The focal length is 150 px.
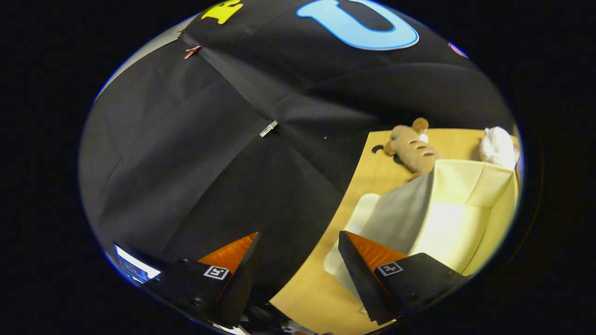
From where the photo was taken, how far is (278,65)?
46.5 cm

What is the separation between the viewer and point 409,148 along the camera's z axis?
13.48 inches

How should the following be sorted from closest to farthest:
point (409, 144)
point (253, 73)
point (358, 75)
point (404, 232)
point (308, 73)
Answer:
point (404, 232)
point (409, 144)
point (358, 75)
point (308, 73)
point (253, 73)

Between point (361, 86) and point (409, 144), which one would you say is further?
point (361, 86)

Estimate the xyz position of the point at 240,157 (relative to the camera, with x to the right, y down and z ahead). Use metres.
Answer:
(-0.269, -0.080, 0.615)

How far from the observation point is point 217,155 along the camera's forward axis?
1.810ft

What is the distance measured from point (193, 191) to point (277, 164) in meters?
0.414

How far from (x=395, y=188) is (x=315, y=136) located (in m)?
0.528

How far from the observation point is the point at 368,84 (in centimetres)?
41.5

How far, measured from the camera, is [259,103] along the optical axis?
2.098 ft

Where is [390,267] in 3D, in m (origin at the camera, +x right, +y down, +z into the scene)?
(0.052, 0.063, 0.062)

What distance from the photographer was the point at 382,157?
1.552 feet

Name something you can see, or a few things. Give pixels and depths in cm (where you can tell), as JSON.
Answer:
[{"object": "black cloth wall", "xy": [186, 163], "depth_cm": 46.4}, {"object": "brown plush toy", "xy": [412, 146], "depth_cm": 33.8}, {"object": "box", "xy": [447, 209]}, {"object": "small clip", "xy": [268, 128], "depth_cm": 70.2}]

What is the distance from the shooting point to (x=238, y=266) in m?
0.077

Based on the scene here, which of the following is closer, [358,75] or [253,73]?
[358,75]

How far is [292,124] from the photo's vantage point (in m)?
0.734

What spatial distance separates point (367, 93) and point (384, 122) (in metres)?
0.168

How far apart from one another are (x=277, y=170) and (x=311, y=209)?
13.03 inches
